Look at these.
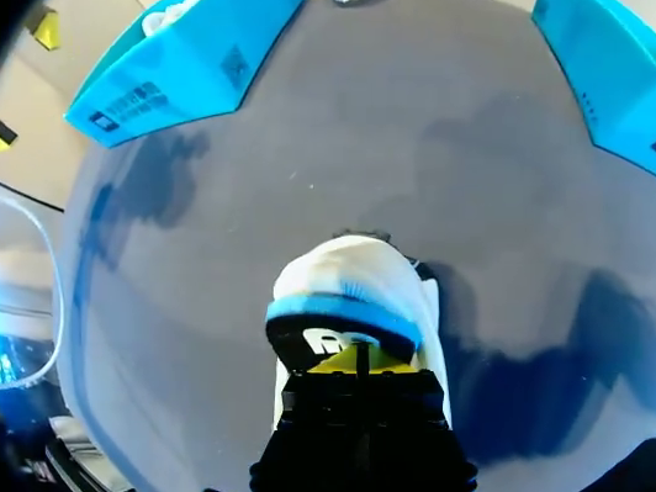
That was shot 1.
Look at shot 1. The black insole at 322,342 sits 4.1 in from the camera.
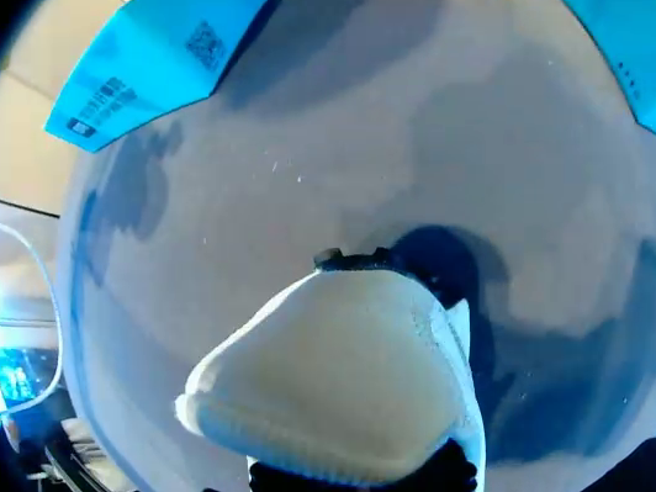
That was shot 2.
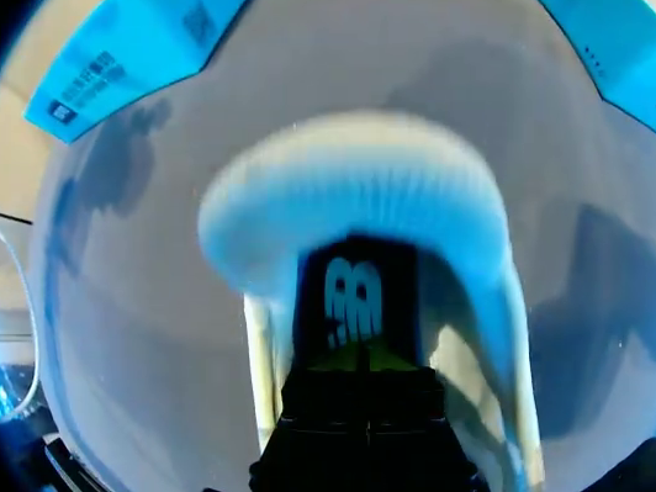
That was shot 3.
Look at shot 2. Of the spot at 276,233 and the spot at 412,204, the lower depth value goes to the spot at 412,204.
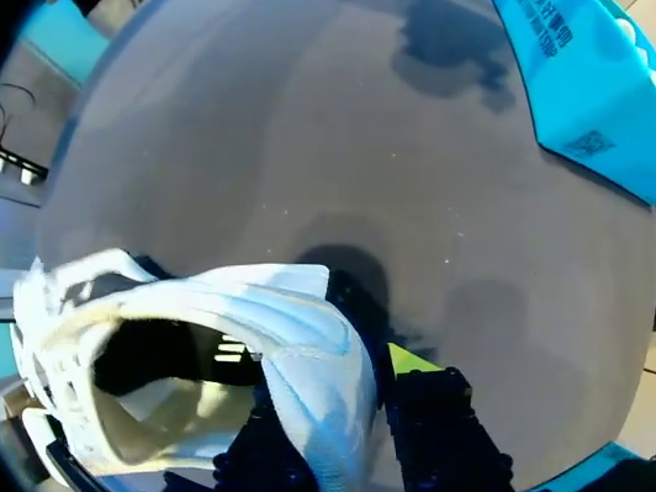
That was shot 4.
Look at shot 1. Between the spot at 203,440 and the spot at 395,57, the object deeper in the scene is the spot at 395,57.
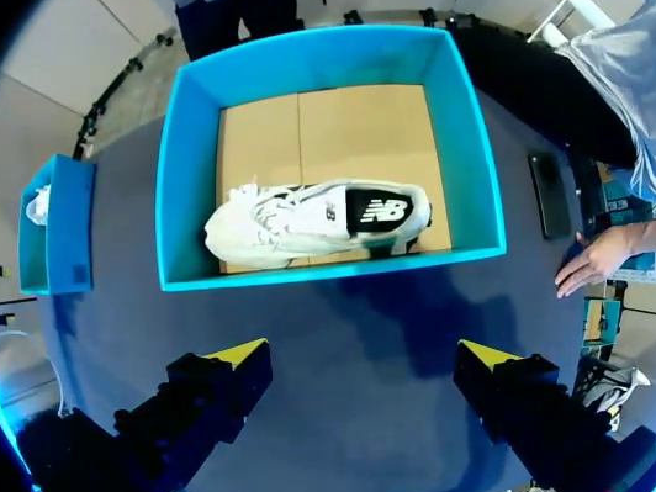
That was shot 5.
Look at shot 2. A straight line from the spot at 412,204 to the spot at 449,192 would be 0.9 in long.
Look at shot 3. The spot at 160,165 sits 7.1 in from the camera.
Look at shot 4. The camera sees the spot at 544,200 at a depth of 6.4 in.
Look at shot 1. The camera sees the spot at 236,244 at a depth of 8.7 in.
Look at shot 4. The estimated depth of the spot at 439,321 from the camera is 6.4 in.
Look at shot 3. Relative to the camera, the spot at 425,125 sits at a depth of 5.6 in.
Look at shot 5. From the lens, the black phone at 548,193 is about 13.1 in away.
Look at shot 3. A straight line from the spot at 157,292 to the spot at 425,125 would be 8.8 in long.
